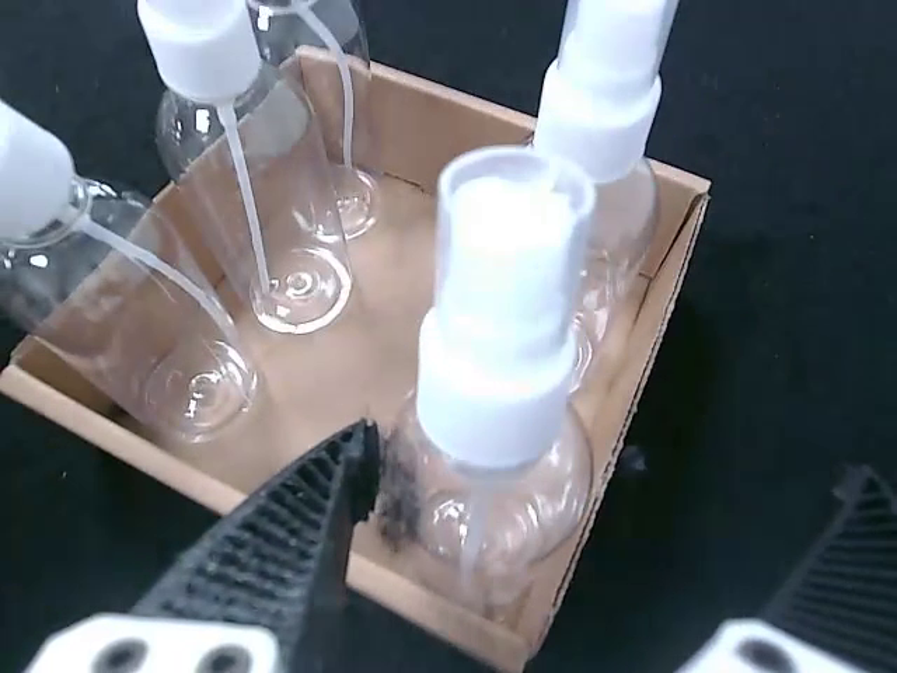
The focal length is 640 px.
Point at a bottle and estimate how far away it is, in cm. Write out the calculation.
Location: (101, 279)
Endpoints: (50, 346), (157, 213)
Size in the image = sqrt((157 - 50)**2 + (346 - 213)**2) = 171 px
Actual size ~ 3.9 cm
Distance = focal length * actual size / size in the image = 640 * 3.9 / 171 = 14.6 cm
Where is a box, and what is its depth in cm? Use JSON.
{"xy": [351, 370], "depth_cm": 22.4}
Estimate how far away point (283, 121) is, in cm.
15.2
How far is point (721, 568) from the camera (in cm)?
19.1
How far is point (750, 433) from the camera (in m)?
0.209
